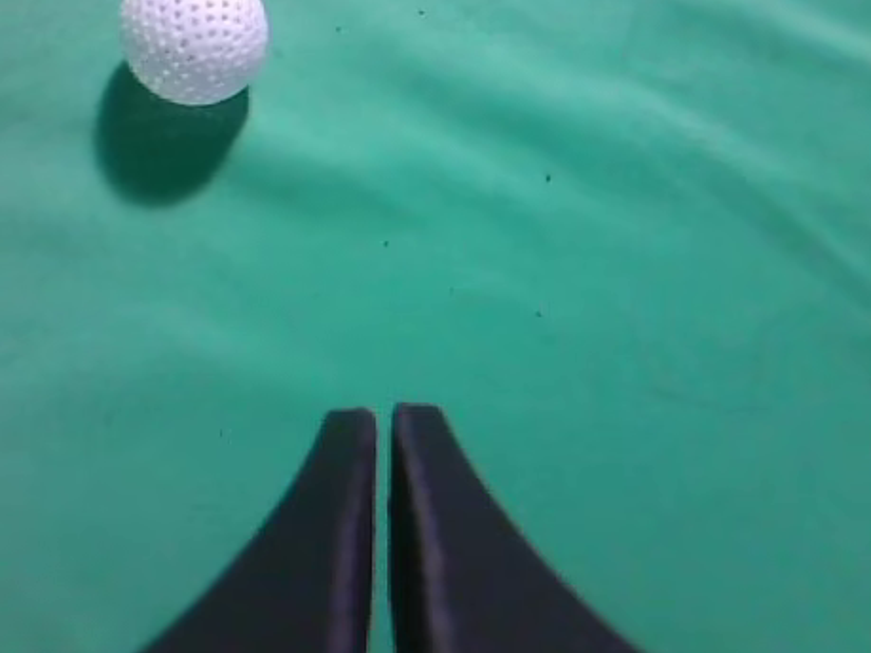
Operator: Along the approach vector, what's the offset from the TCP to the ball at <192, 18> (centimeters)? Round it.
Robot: approximately 15 cm
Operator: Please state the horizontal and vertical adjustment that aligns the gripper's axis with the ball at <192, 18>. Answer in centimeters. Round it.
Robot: 5 cm left; 4 cm up
